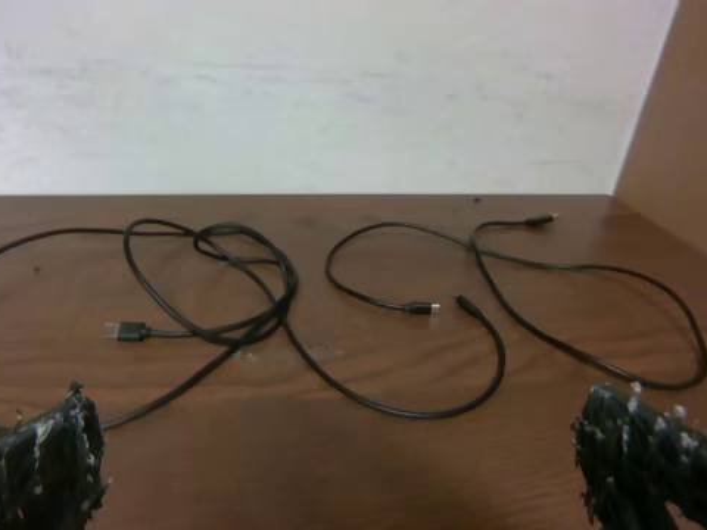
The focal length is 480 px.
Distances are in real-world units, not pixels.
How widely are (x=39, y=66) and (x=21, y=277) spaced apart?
0.773 feet

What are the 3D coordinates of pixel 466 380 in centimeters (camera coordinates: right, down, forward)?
(8.2, 8.5, 35.5)

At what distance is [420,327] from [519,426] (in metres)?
0.11

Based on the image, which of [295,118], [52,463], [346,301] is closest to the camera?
[52,463]

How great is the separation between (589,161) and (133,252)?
1.961ft

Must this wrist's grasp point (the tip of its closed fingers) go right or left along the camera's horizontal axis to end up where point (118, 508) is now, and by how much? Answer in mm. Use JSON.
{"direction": "left", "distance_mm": 119}

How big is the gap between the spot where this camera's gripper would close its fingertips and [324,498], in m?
0.19

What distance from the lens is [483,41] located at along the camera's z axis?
560 millimetres

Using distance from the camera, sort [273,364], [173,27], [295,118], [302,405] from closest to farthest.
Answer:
[302,405] < [273,364] < [173,27] < [295,118]

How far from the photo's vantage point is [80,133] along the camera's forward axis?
523 mm

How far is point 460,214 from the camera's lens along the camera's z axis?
0.61m

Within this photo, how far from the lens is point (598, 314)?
444mm

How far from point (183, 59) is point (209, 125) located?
0.247 ft

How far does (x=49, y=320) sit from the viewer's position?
0.36m

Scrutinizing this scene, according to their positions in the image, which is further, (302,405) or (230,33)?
(230,33)

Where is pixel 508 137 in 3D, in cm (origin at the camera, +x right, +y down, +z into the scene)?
(20.1, -16.6, 63.0)

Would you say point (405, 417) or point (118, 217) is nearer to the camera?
point (405, 417)

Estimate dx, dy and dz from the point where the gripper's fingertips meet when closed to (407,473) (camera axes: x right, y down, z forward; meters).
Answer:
(0.036, 0.088, 0.187)

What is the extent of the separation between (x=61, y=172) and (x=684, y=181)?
74.2cm

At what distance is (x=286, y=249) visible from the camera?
491 mm

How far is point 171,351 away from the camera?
348mm

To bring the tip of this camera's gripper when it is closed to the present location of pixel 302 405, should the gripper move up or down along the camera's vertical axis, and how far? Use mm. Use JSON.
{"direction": "down", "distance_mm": 59}

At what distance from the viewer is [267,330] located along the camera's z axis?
0.38 m

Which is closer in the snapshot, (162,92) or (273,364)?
(273,364)

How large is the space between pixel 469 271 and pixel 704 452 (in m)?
0.43

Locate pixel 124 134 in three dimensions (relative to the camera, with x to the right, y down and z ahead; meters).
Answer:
(-0.263, -0.150, 0.534)

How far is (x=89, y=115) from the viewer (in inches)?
20.31
